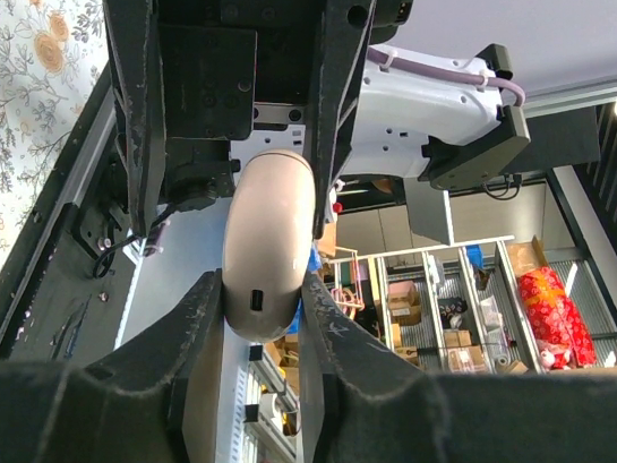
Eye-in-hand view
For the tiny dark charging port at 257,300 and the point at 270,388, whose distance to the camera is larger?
point at 270,388
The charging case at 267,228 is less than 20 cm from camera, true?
Yes
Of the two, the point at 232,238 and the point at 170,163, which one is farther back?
point at 170,163
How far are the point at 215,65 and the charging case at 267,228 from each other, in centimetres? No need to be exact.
11
